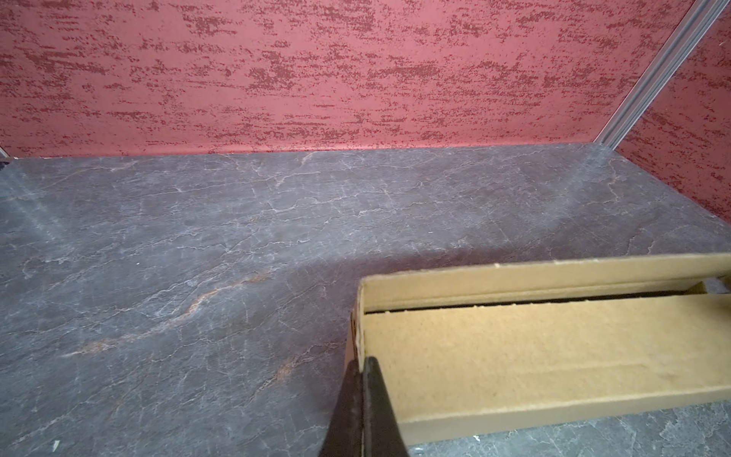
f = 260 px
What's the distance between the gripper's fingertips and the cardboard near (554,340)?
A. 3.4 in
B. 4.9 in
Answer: B.
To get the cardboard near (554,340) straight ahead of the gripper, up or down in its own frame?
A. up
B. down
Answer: B.
